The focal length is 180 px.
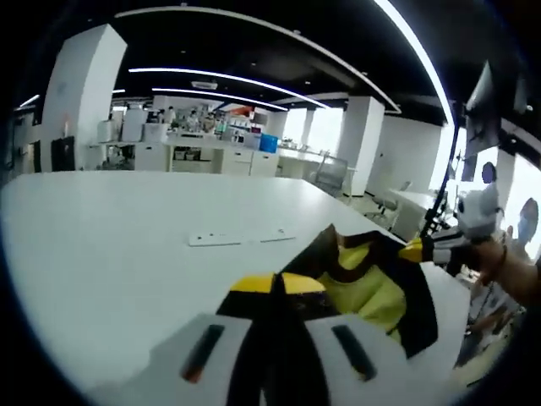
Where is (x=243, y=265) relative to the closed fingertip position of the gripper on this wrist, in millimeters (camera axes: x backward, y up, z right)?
(-226, -90, -68)

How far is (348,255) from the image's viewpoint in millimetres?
222

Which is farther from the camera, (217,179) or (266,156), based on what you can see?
(266,156)

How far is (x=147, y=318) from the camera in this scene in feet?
0.547

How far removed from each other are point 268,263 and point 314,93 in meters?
6.146

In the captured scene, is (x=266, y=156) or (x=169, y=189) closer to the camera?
(x=169, y=189)

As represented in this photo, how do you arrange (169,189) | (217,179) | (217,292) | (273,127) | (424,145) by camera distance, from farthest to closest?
(273,127) > (424,145) > (217,179) > (169,189) > (217,292)

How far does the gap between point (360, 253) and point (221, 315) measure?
221mm

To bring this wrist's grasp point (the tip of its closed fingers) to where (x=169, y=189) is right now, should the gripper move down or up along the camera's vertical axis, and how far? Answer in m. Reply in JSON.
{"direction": "up", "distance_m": 0.082}

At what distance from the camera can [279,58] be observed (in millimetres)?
3066

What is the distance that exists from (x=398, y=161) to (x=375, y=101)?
6.023ft

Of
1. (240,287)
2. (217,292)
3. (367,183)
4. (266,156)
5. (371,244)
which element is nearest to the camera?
(240,287)

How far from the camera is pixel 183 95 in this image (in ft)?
17.711

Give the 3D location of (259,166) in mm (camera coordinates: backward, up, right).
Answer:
(-2472, 446, -246)

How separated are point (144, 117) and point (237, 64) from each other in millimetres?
3216

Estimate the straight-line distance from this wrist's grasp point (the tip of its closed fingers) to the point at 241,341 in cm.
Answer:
7.5

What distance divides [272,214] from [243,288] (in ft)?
1.701

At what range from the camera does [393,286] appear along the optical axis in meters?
0.206

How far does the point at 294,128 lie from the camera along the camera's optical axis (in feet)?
20.253

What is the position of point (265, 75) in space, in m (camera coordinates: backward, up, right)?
(-4.274, 3.529, -0.310)

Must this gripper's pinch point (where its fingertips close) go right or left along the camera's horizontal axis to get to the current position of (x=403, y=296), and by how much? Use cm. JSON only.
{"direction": "right", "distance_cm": 19.8}

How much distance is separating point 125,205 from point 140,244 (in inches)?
8.64

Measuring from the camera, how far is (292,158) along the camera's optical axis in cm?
274.7

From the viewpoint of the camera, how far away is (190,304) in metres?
0.225

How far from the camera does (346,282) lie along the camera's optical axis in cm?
20.6

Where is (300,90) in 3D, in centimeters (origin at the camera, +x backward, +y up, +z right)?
(-520.2, 360.3, 80.5)

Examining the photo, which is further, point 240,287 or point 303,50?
point 303,50
